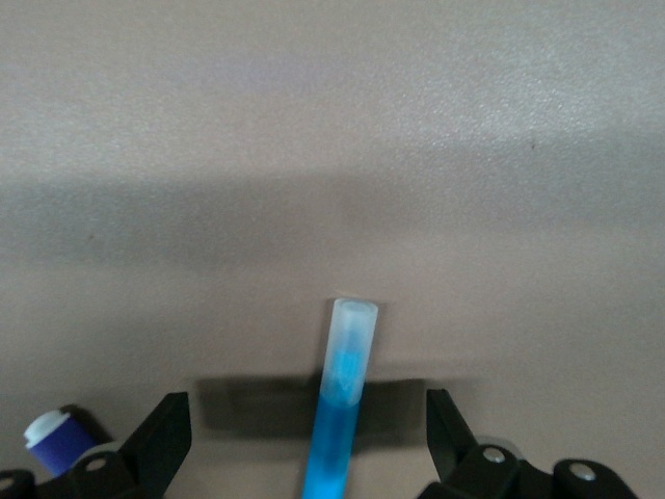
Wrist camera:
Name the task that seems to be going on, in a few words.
Picking up a blue marker-like object
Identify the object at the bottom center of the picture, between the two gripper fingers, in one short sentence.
It looks like a blue marker with a translucent cap.
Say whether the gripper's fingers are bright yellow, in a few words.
No, they aren't.
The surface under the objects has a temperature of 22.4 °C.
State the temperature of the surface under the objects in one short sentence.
The surface's temperature is 22.4 °C.
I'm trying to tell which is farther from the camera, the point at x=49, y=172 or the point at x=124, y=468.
the point at x=49, y=172
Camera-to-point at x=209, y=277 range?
14.2 cm
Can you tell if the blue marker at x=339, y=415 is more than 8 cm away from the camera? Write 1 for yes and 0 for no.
1
